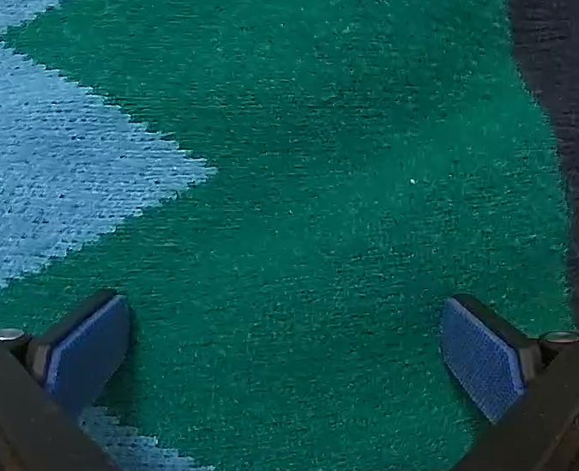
[INFO] lens-to-knitted cardigan seen at (248,34) distance: 17 cm
[INFO] the spot at pixel (316,60) z distance from camera: 17 cm
[INFO] the spot at pixel (196,94) depth value: 16 cm
[INFO] depth to the spot at pixel (297,197): 16 cm
[INFO] the spot at pixel (297,197) to the knitted cardigan seen at (248,34) straight line: 5 cm
